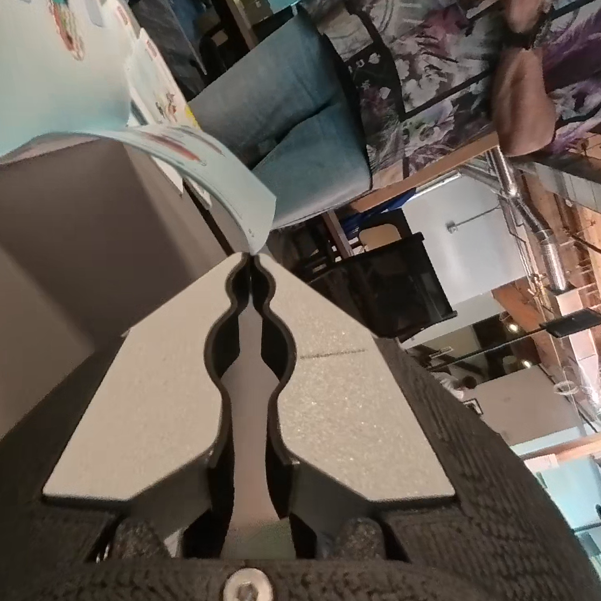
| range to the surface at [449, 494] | 0.068 meters |
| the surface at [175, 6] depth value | 4.488 meters |
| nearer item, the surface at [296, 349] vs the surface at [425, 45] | The surface at [296, 349] |
